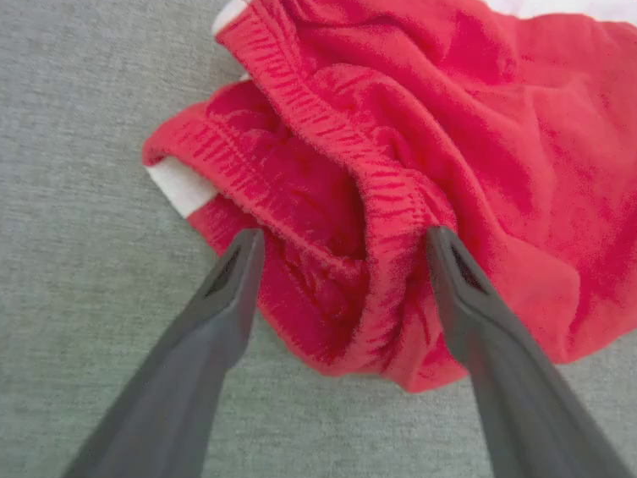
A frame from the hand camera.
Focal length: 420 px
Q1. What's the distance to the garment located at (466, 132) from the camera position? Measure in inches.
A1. ~5.2 inches.

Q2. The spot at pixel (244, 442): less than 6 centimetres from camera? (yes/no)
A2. No.

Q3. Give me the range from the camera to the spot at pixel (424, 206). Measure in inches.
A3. ~4.3 inches.

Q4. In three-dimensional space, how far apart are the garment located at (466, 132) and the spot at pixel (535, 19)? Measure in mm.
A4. ~100 millimetres.

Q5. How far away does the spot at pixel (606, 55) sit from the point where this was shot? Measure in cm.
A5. ~18.7 centimetres.

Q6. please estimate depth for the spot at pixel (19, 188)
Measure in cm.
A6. ~11.7 centimetres.

